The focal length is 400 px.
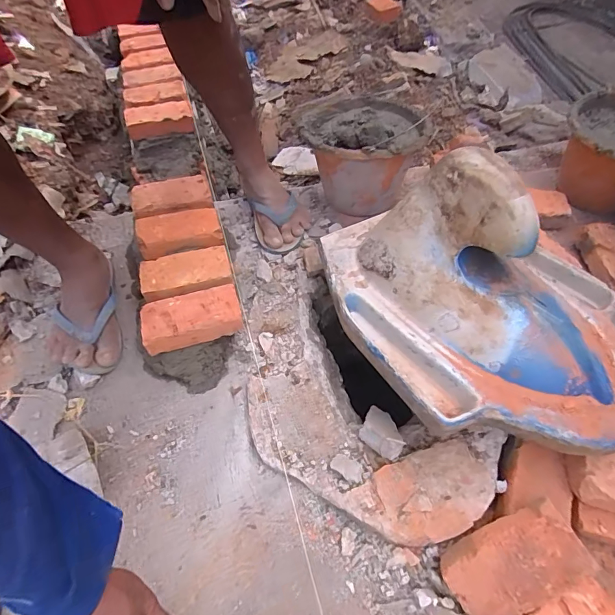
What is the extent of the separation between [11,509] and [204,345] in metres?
0.397

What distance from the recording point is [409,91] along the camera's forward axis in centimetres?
128.6

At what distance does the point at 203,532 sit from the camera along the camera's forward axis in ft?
1.815

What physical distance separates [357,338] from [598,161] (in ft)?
2.024

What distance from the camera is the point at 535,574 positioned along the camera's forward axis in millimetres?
453

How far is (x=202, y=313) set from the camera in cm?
66.2

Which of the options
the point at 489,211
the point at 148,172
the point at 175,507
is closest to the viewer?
the point at 489,211

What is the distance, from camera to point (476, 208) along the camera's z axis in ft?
1.692

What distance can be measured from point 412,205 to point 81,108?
1196 mm

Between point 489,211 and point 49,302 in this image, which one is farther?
point 49,302

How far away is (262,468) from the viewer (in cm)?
59.5

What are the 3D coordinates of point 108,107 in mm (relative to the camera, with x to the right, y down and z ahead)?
(-668, -670, 1351)

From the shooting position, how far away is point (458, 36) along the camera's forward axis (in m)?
1.628

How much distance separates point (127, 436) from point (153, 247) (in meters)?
0.340

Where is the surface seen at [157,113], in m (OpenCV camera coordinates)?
(-0.381, -0.493, 1.028)

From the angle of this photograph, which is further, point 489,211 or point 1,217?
point 1,217

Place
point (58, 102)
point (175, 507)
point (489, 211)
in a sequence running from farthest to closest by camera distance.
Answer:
point (58, 102), point (175, 507), point (489, 211)

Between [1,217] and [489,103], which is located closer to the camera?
[1,217]

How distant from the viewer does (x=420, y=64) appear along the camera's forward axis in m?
1.389

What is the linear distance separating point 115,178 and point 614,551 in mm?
1504

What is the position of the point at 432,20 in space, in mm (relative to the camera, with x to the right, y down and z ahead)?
(521, -1198, 1684)

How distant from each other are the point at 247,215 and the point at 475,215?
0.545 m

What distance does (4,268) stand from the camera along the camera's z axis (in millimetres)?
764
